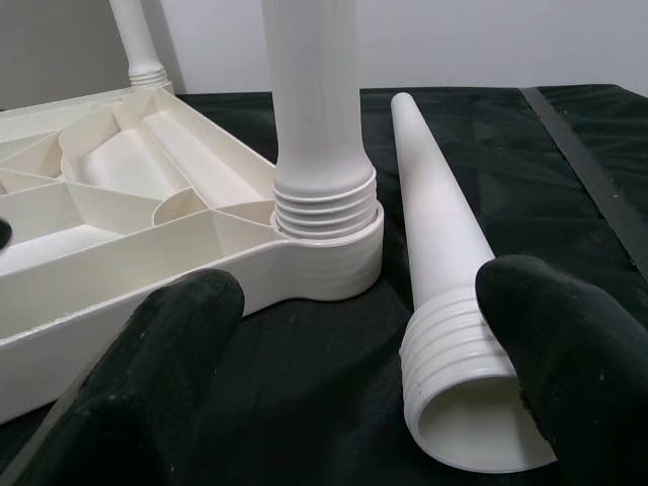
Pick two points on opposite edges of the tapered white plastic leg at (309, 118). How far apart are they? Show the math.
True size ≈ 3.3 cm
Endpoints: (277, 120), (359, 115)
Apparent size = sqrt((359 - 277)^2 + (120 - 115)^2) = 82 px
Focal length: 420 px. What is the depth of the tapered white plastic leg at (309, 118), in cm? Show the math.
Depth = focal length * true size / apparent size = 420 * 3.3 / 82 = 16.9 cm
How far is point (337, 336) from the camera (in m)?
0.168
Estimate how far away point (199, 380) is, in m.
0.074
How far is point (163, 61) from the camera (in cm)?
59.3
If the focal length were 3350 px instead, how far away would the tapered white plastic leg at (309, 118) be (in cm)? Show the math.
Depth = focal length * true size / apparent size = 3350 * 3.3 / 82 = 134.8 cm
